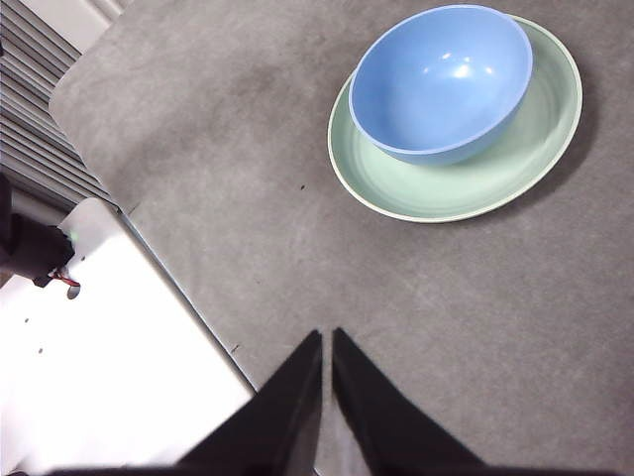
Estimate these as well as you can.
<question>is the camera less than 20cm away from the blue bowl seen at x=441, y=84</question>
<answer>no</answer>
<question>What distance is the point at x=173, y=320 from the camera at? Reply in plain English.</question>
<answer>From the viewpoint of this photo, the point at x=173, y=320 is 42.4cm away.</answer>
<question>Compare the depth of the point at x=87, y=52 and the point at x=126, y=377; which is closer to the camera? Reply in plain English.</question>
<answer>Of the two, the point at x=87, y=52 and the point at x=126, y=377, the one nearest the camera is the point at x=126, y=377.</answer>
<question>Find the difference in distance from the camera, the point at x=174, y=217 versus the point at x=595, y=175. Reply in plain English.</question>
<answer>The additional distance from the camera to the point at x=174, y=217, beyond the point at x=595, y=175, is 15.4cm.</answer>
<question>Give the depth of the point at x=418, y=448 relative to the camera. Reply in plain English.</question>
<answer>By my estimate, the point at x=418, y=448 is 7.0cm from the camera.</answer>
<question>In this picture, how far from the camera is the point at x=418, y=39? Reply in plain English.</question>
<answer>The distance between the lens and the point at x=418, y=39 is 38.3cm.</answer>
<question>How much distance lies between the point at x=418, y=448 and the blue bowl seen at x=441, y=84, point to point? Reply in plain English.</question>
<answer>The segment joining the point at x=418, y=448 and the blue bowl seen at x=441, y=84 has a length of 37.4cm.</answer>
